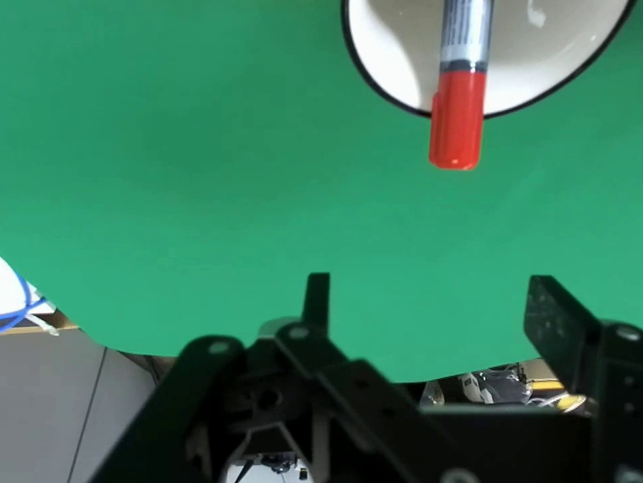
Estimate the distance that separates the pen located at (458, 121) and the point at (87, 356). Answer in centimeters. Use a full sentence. The distance of the pen located at (458, 121) from the point at (87, 356) is about 246.3 centimeters.
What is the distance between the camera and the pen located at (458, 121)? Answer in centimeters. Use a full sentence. From the viewpoint of this photo, the pen located at (458, 121) is 18.0 centimeters away.
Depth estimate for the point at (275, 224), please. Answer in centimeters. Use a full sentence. The distance between the lens and the point at (275, 224) is 40.9 centimeters.
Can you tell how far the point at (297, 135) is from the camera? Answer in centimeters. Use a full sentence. The point at (297, 135) is at a depth of 32.8 centimeters.
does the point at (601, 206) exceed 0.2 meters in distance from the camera Yes.
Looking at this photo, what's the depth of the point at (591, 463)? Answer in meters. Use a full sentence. The point at (591, 463) appears at a camera distance of 0.072 meters.
